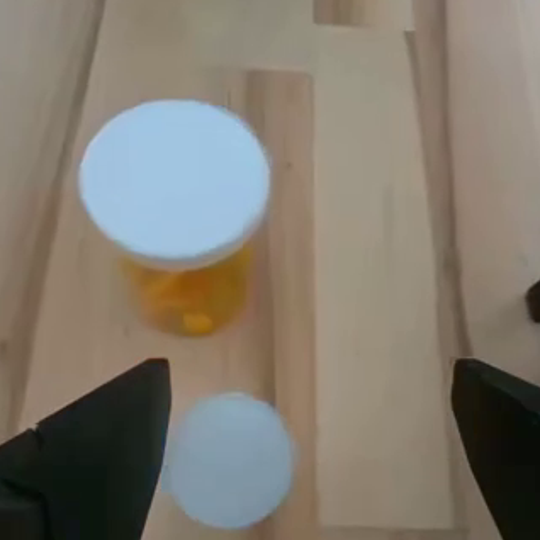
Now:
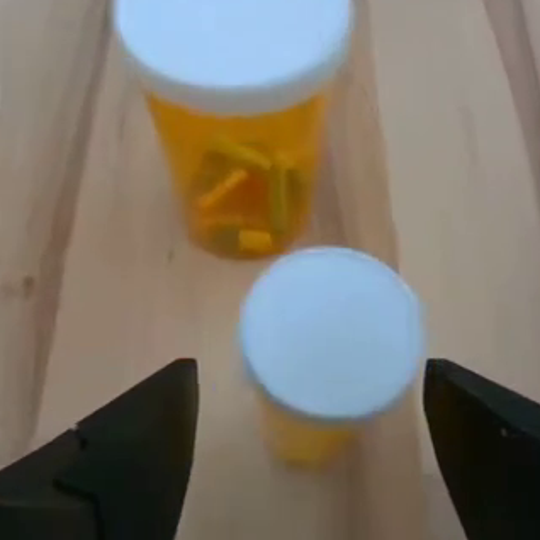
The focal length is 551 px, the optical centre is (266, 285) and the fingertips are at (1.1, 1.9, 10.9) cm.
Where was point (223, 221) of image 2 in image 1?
[170, 305]
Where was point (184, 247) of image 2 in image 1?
[137, 325]
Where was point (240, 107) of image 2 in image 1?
[179, 264]
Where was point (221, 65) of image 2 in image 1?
[165, 234]
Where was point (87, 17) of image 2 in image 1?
[60, 91]
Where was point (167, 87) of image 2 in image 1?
[121, 248]
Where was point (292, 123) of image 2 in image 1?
[223, 263]
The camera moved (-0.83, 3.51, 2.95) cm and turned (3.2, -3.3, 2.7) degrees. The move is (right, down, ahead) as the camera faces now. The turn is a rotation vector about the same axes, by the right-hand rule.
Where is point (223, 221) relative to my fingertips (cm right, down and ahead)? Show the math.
In image 1: (170, 305)
Lens distortion: small
Without the rotation = (170, 305) rotated by (-3.2, 3.3, -2.7) degrees = (204, 339)
Parallax in y = 339 - 221 = 118 px
Pixels from centre = 339 - 285 = 54 px
Depth = (focal length · move down - pixels from centre · move ahead) / parallax = (551 · 3.51 - 54 · 2.95) / 118 = (1934.01 - 159.3) / 118 = 1774.71 / 118 = 15.0 cm
Right of the camera = (x - centre x) · depth / focal length = (223 - 266) · 15.0 / 551 = -1.2 cm
Down from the camera = (y - centre y) · depth / focal length = (221 - 285) · 15.0 / 551 = -1.7 cm
From the fingertips = (right, down, depth) - fingertips = (-1.2, -1.7, 15.0) - (1.1, 1.9, 10.9) = (-2.3, -3.6, 4.1) cm
Is that point where the fingertips would close? no
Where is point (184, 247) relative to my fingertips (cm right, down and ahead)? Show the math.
In image 1: (137, 325)
Lens distortion: small
Without the rotation = (137, 325) rotated by (-3.2, 3.3, -2.7) degrees = (172, 361)
Parallax in y = 361 - 247 = 114 px
Pixels from centre = 361 - 285 = 76 px
Depth = (focal length · move down - pixels from centre · move ahead) / parallax = (551 · 3.51 - 76 · 2.95) / 114 = (1934.01 - 224.2) / 114 = 1709.81 / 114 = 15.0 cm
Right of the camera = (x - centre x) · depth / focal length = (184 - 266) · 15.0 / 551 = -2.2 cm
Down from the camera = (y - centre y) · depth / focal length = (247 - 285) · 15.0 / 551 = -1.0 cm
From the fingertips = (right, down, depth) - fingertips = (-2.2, -1.0, 15.0) - (1.1, 1.9, 10.9) = (-3.3, -2.9, 4.1) cm
Is that point where the fingertips would close? no
